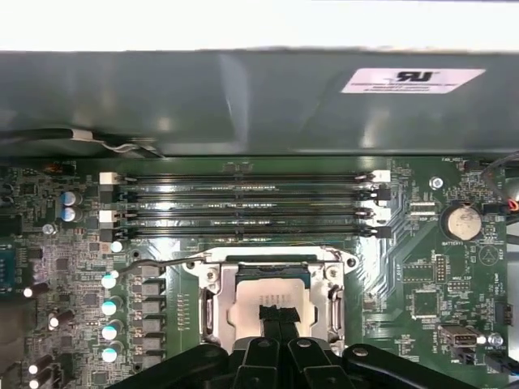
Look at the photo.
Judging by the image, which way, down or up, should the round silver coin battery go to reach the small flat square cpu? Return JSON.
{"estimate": "down"}
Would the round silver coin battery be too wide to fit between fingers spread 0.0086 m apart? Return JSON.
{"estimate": true}
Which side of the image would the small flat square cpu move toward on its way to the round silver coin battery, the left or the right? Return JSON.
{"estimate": "right"}
